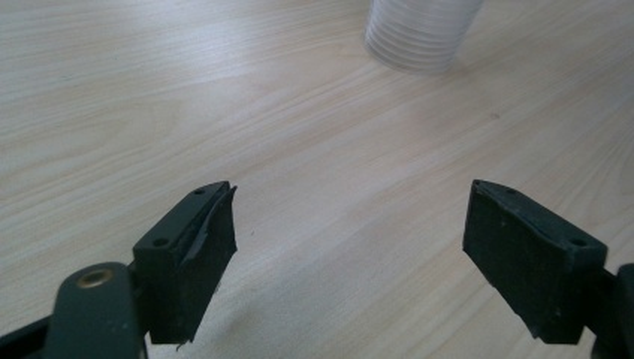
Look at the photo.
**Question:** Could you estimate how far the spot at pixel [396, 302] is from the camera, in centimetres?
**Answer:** I'd estimate 13.4 cm.

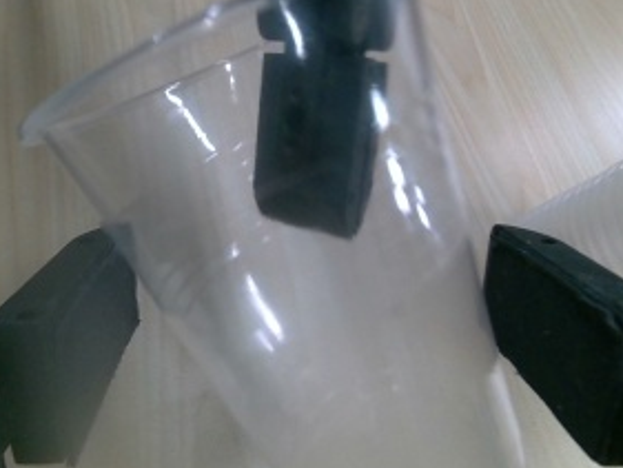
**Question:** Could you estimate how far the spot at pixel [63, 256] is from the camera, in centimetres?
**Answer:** I'd estimate 8.1 cm.

